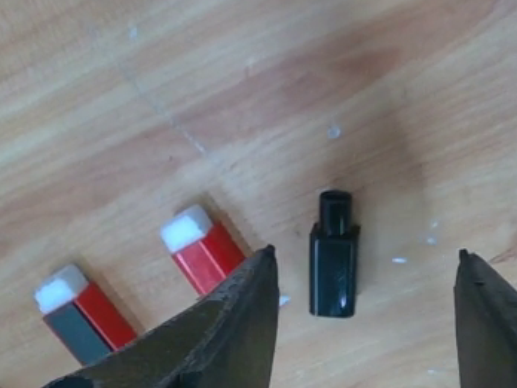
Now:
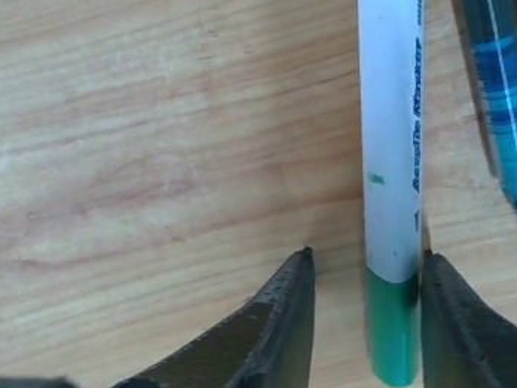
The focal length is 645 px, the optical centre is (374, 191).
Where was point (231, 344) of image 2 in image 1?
on the gripper
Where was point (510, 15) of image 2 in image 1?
out of view
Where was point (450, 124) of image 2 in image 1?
out of view
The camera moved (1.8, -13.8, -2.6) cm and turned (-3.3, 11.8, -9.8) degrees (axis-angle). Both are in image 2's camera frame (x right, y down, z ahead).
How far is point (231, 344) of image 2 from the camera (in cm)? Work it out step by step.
Same point in image 1: it moves with the camera, so can't triangulate
Depth by eye ≈ 9.1 cm
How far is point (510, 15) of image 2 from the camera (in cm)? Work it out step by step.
Same point in image 1: out of view, so can't triangulate
Depth by eye ≈ 12.6 cm
